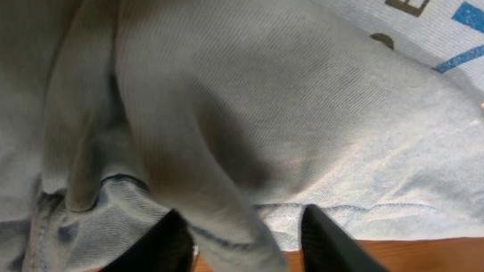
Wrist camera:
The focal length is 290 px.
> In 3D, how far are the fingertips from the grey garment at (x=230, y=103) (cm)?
4
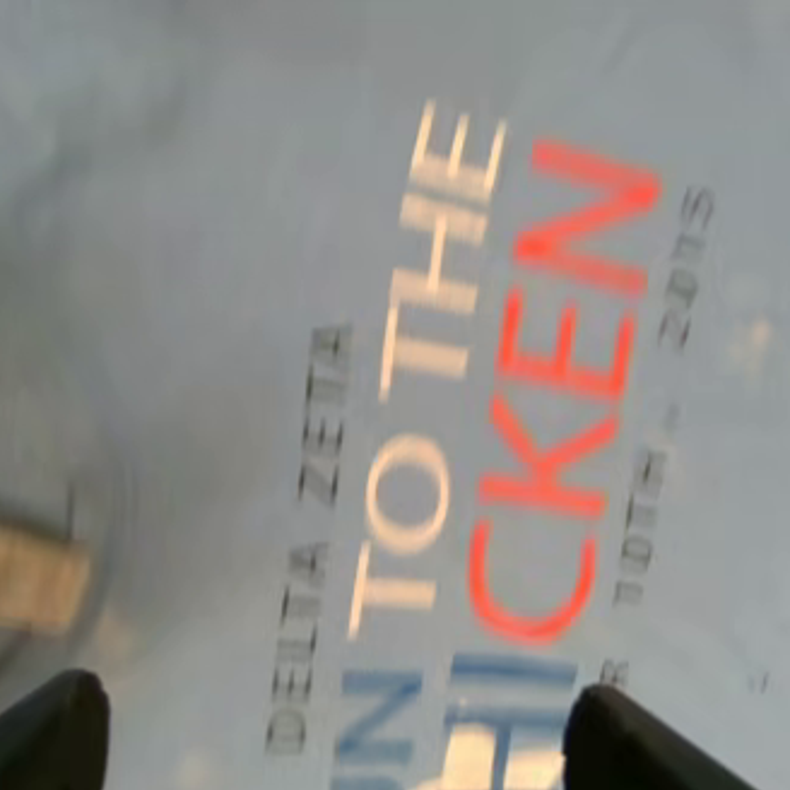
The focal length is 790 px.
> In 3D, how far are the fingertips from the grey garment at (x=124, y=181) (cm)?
19
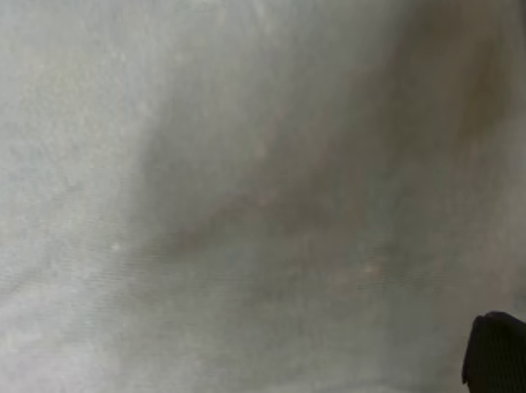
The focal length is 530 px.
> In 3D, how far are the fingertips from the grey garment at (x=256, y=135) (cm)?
6
